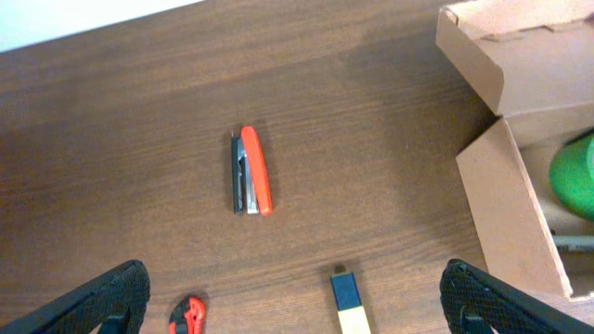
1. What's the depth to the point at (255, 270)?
329 mm
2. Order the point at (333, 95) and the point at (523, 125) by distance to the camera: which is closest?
The point at (523, 125)
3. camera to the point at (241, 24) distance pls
429 mm
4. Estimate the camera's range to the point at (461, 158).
320 mm
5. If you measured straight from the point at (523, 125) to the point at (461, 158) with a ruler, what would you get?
68 mm
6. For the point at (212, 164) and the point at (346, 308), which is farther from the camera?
The point at (212, 164)
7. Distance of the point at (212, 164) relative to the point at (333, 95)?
174 mm
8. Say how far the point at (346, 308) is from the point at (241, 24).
389 mm
